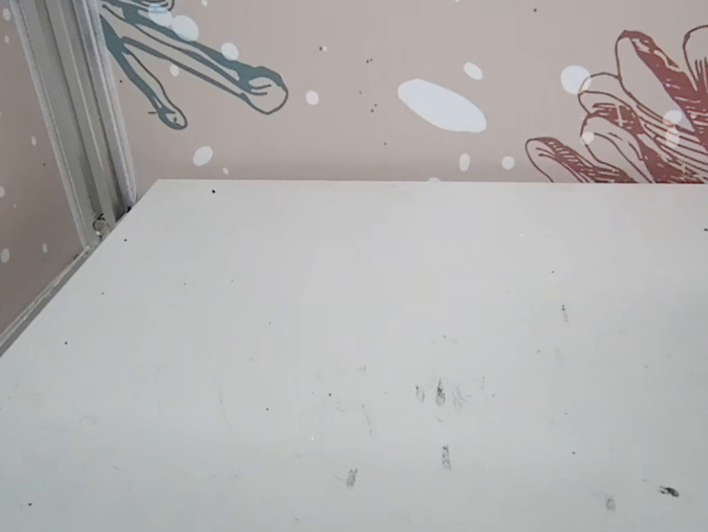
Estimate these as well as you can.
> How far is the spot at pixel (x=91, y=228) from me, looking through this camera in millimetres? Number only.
541
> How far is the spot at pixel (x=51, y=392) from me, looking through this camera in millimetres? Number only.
326
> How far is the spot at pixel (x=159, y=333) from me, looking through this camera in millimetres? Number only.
361
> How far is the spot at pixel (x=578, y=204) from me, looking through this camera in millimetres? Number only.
451
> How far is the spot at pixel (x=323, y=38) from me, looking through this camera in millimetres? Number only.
478
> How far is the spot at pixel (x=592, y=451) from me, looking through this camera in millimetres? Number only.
279
